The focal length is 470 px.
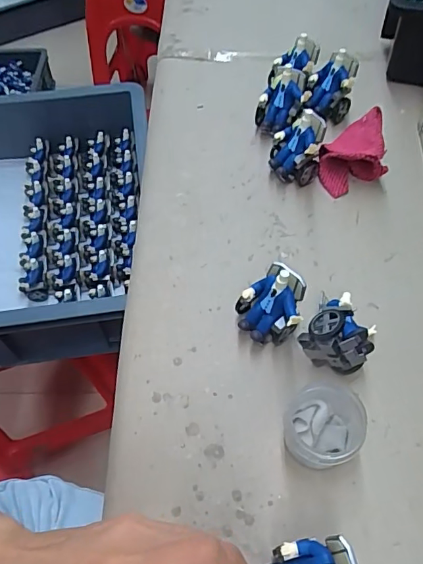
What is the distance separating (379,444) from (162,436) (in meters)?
0.162

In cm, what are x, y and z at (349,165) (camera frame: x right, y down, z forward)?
(13.9, -11.5, 48.3)

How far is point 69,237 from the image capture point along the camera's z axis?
69.6 cm

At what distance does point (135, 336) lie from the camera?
0.393m

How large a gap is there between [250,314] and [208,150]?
0.226 m

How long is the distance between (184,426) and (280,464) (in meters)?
0.076

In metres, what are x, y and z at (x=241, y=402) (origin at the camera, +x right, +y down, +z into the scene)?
(0.024, 0.094, 0.356)

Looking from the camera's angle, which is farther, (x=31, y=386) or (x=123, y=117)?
(x=31, y=386)

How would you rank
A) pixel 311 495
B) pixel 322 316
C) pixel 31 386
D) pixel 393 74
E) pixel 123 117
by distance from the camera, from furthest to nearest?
pixel 31 386, pixel 123 117, pixel 393 74, pixel 322 316, pixel 311 495

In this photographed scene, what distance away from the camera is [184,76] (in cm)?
60.6

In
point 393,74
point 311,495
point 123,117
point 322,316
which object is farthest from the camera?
point 123,117

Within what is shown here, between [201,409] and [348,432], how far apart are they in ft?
0.358

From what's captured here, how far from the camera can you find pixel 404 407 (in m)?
0.353

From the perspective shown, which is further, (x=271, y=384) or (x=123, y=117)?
(x=123, y=117)

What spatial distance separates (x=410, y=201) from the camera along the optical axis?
470mm

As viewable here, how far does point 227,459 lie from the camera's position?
0.331 meters

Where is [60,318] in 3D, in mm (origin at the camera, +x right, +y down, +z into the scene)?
(-172, 43, 539)

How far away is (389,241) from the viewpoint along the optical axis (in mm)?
446

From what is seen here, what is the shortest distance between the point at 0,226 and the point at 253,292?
21.79 inches

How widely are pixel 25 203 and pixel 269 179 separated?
464mm

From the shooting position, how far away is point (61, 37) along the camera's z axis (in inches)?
85.20

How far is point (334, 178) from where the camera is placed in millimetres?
485

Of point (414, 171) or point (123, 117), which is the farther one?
point (123, 117)
